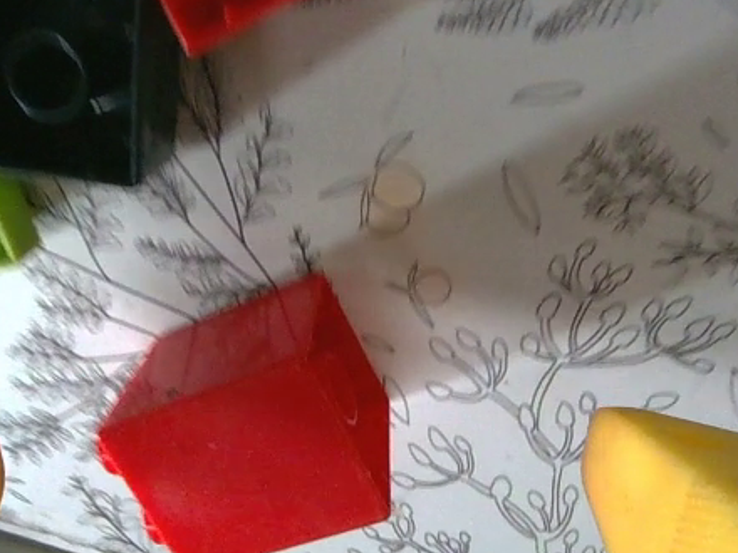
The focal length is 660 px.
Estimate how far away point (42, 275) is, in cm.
13.3
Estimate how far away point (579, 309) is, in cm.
11.9
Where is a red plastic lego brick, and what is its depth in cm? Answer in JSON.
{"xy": [244, 434], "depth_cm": 10.1}
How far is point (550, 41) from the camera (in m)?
0.107
